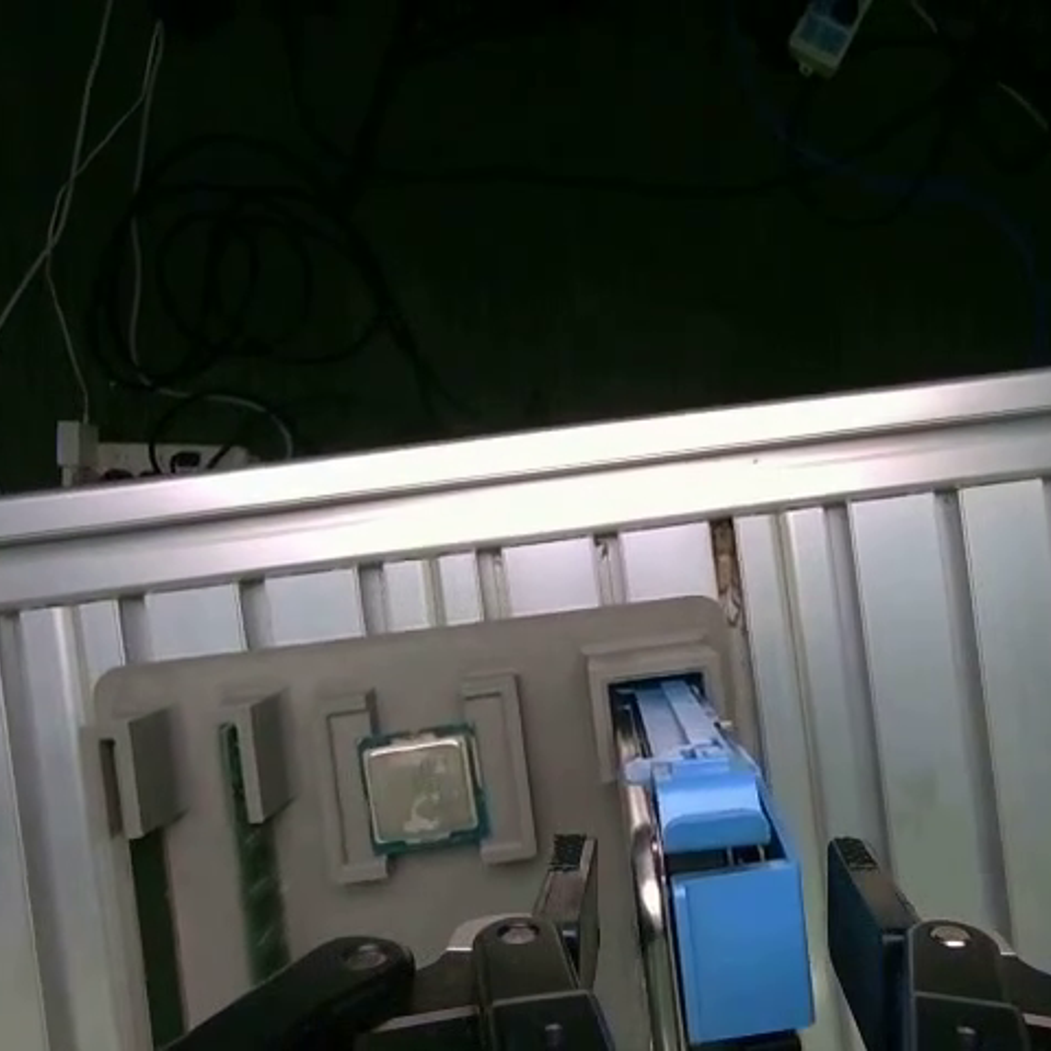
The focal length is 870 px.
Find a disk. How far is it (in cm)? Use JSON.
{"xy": [695, 776], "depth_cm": 15.8}
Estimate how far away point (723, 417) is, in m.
0.30
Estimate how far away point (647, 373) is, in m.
1.12
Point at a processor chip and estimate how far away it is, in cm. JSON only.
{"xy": [421, 791], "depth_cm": 27.1}
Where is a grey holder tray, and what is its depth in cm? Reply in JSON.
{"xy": [522, 644], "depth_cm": 28.6}
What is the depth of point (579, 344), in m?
1.12
